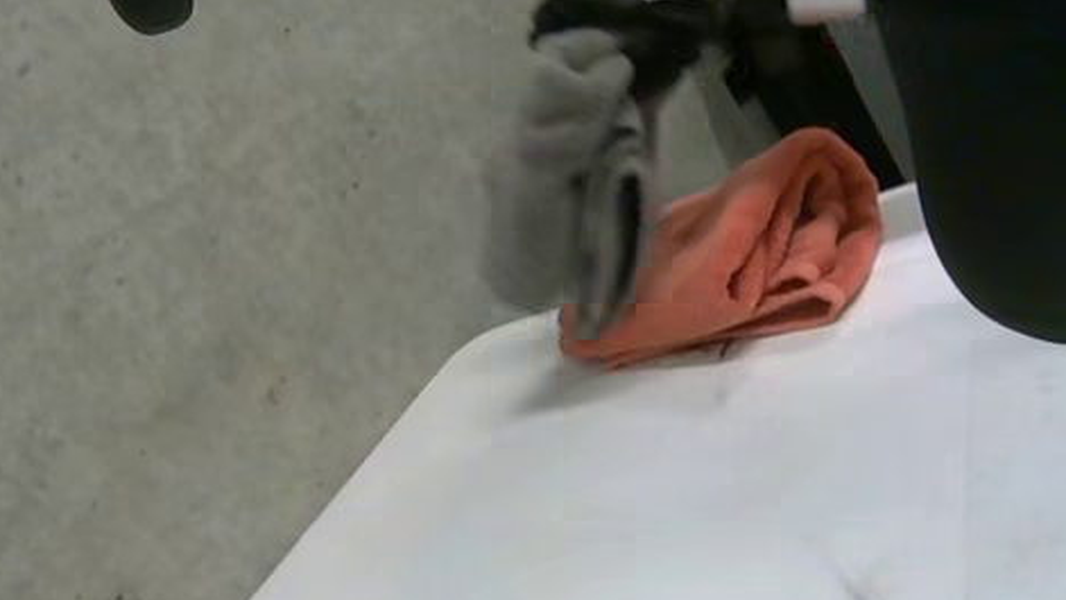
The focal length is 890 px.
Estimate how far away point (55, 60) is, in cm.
73.1
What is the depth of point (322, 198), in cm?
90.1
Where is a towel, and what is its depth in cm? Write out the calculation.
Pixel: (766, 252)
Opposite edges: (589, 359), (878, 188)
Size in pixels = sqrt((878 - 589)^2 + (359 - 188)^2) = 336 px
Physical size: about 24.9 cm
Distance = focal length * physical size / size in pixels = 890 * 24.9 / 336 = 66.0 cm
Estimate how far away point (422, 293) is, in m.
0.963
